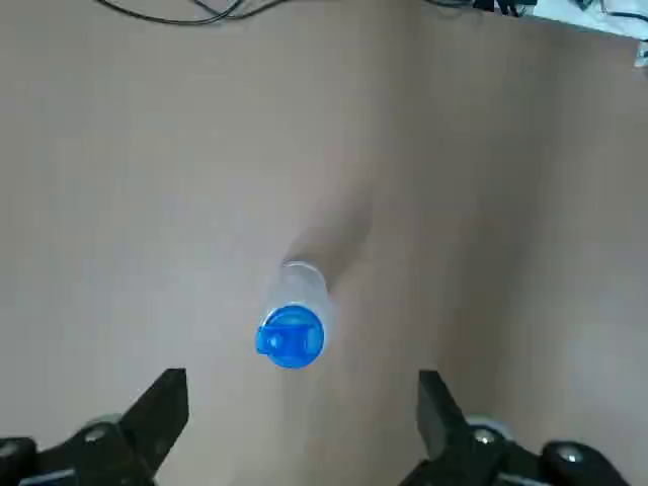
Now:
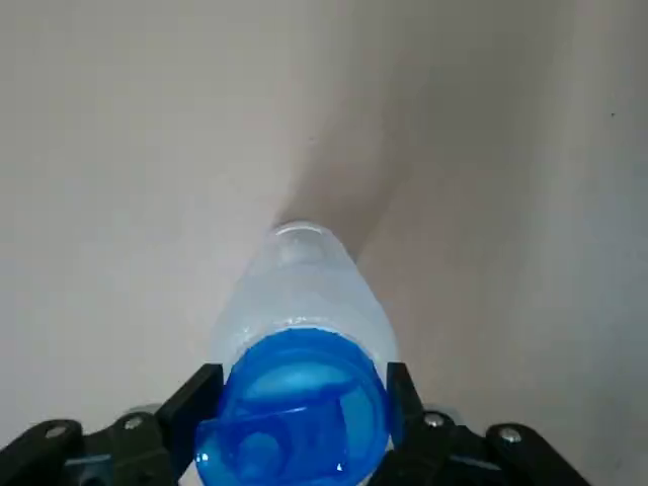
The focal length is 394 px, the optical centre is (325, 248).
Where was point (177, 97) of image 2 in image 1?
[219, 177]
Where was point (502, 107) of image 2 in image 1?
[416, 194]
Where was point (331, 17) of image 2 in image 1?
[315, 136]
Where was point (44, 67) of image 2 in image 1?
[140, 155]
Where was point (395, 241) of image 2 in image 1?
[348, 272]
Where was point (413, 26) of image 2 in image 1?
[364, 144]
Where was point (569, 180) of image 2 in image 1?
[458, 240]
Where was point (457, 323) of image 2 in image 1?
[386, 328]
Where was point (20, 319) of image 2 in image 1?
[103, 309]
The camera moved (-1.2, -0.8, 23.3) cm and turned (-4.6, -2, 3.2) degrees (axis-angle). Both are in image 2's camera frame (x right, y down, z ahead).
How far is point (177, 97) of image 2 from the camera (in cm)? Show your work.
Match in image 1: (219, 177)
Lens distortion: small
Corrected for the turn = (219, 177) rotated by (4.6, 2, -3.2) degrees = (227, 150)
Shift in y = 150 - 97 = 53 px
Pixels from centre = 150 - 248 = -98 px
Depth = (focal length · move down - pixels from centre · move ahead) / shift = (394 · (-0.8) - (-98) · 23.3) / 53 = (-315.2 - (-2283.4)) / 53 = 1968.2 / 53 = 37.1 cm
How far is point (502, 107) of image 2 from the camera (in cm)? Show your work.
Match in image 1: (416, 194)
Lens distortion: small
Corrected for the turn = (416, 194) rotated by (4.6, 2, -3.2) degrees = (428, 155)
Shift in x = 428 - 502 = -74 px
Pixels from centre = 428 - 325 = 103 px
Depth = (focal length · move right - pixels from centre · move ahead) / shift = (394 · (-1.2) - 103 · 23.3) / (-74) = (-472.8 - 2399.9) / (-74) = -2872.7 / (-74) = 38.8 cm
